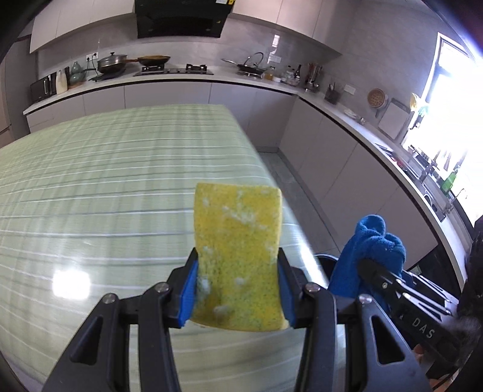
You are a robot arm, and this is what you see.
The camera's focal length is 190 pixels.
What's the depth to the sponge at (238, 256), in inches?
Approximately 4.2 inches.
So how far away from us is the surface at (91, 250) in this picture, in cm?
Approximately 16.6 centimetres.
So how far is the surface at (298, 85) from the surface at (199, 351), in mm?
Approximately 2489 millimetres.
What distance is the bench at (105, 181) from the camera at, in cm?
Approximately 24.1 centimetres.
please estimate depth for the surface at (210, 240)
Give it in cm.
Approximately 11.0 centimetres.
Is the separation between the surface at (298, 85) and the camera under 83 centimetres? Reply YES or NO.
NO.
